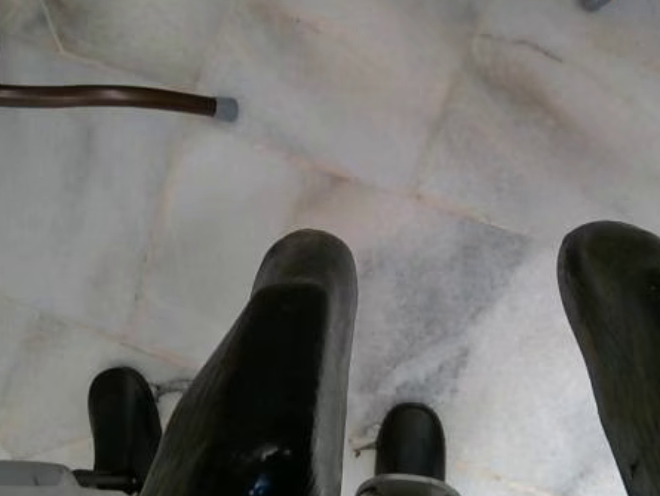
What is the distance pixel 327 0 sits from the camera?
0.69m

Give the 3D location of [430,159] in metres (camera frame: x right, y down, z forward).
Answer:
(0.111, -0.097, 0.653)

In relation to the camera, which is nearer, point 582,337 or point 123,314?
point 582,337

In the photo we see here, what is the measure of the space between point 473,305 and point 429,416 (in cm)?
12.5

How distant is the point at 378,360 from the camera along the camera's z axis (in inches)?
25.16

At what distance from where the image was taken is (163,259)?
68.4 centimetres

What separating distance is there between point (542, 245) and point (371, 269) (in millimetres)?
185

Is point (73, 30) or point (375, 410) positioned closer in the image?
point (375, 410)

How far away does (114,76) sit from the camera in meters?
0.71

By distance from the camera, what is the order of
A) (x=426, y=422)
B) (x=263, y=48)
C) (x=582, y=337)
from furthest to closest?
(x=263, y=48) > (x=426, y=422) > (x=582, y=337)

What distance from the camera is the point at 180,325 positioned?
67.2 centimetres

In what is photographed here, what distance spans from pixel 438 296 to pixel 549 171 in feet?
0.60

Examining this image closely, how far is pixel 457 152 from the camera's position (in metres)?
0.65

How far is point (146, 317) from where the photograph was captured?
679 mm

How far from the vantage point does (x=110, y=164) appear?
70.5cm

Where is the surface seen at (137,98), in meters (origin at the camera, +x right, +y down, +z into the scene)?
(-0.194, -0.151, 0.615)

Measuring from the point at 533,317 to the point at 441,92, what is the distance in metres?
0.27

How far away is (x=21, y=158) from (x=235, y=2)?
30.9 centimetres

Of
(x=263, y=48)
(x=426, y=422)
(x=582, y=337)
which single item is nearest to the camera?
(x=582, y=337)

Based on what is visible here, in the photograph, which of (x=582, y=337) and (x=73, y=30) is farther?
(x=73, y=30)

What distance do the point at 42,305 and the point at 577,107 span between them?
638 mm

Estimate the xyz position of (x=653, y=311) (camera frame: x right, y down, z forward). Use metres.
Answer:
(0.039, 0.008, 0.069)

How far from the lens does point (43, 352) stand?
692 mm
